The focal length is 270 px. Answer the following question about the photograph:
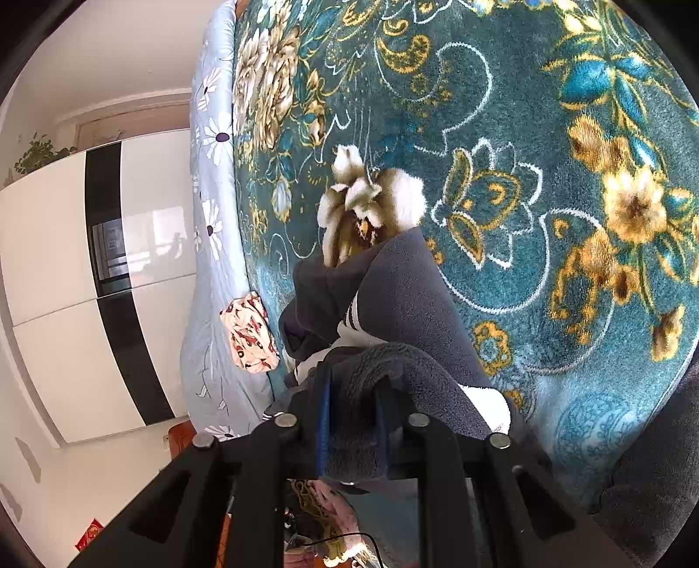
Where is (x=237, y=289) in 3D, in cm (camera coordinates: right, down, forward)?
(-27.6, -2.8, 62.4)

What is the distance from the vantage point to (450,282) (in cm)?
17.4

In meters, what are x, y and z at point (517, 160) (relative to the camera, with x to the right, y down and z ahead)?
(0.093, -0.078, 0.113)

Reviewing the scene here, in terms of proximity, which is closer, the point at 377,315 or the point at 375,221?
the point at 377,315

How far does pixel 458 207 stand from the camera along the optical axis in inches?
5.98

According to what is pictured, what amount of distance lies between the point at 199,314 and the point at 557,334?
1262mm

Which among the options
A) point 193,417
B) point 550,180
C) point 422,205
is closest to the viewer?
point 550,180

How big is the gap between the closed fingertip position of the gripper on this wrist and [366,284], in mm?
82

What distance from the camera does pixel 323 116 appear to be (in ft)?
0.774

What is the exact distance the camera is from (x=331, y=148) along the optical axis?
241 mm

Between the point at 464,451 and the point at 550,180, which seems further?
the point at 550,180

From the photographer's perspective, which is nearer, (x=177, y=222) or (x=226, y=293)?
(x=226, y=293)

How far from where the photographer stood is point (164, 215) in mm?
1344

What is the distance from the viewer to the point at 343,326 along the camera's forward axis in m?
0.238

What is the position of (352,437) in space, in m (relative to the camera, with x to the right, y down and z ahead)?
(0.001, 0.061, 0.109)

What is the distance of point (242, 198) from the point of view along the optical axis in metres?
0.531

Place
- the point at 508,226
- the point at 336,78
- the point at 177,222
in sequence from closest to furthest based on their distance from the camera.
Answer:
the point at 508,226 → the point at 336,78 → the point at 177,222

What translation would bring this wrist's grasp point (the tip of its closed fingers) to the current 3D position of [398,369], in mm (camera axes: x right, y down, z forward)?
(20, -6, -14)

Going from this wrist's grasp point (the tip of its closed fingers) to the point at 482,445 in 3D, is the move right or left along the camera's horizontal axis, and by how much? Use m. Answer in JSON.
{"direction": "right", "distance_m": 0.042}

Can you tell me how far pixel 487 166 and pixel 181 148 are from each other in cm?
185.8

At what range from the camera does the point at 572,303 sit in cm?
10.8

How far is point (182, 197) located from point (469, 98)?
1783 mm

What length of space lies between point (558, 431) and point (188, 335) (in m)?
1.324

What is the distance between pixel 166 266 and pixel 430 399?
1817mm

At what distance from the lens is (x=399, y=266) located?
17.5 cm

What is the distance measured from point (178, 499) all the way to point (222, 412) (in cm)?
113.9

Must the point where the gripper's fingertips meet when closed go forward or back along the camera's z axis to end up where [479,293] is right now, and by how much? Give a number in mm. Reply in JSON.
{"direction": "forward", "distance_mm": 28}
